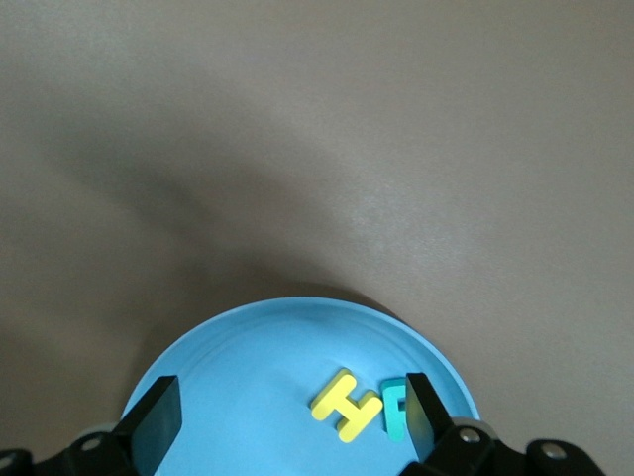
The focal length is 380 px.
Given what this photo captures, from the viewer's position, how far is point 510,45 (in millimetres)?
202

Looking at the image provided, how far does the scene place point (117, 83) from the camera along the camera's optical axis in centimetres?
19.6

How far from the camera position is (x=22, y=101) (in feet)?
0.641

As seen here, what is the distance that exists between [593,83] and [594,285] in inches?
4.43

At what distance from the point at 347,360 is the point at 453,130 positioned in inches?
5.49

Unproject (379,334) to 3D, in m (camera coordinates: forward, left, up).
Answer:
(0.209, -0.033, -0.052)

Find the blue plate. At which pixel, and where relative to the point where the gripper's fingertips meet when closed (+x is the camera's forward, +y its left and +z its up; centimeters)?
(239, 382), offset (5.0, 3.4, -2.0)

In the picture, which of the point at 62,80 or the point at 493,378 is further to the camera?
the point at 493,378

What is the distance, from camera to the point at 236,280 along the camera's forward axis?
0.692 feet

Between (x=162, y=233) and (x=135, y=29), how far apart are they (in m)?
0.105

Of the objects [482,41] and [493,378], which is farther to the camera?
[493,378]

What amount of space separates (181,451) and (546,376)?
0.216m

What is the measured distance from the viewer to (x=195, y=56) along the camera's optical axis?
196 millimetres

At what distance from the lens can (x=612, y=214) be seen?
216 millimetres

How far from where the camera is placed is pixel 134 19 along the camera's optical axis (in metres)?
0.193

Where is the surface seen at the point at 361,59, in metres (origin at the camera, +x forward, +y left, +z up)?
(0.200, -0.022, 0.094)

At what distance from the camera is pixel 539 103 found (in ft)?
0.678
